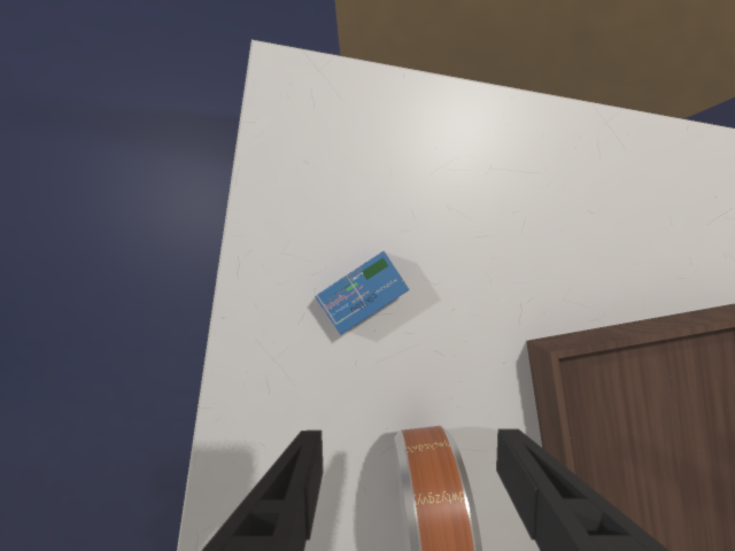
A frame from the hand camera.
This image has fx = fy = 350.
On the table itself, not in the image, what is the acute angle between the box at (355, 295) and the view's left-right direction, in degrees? Around 33°
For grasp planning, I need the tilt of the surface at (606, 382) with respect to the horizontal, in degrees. Around 0°
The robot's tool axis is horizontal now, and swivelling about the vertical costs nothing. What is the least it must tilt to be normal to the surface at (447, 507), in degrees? Around 55°
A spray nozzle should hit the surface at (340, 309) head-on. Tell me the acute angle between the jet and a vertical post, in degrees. Around 0°
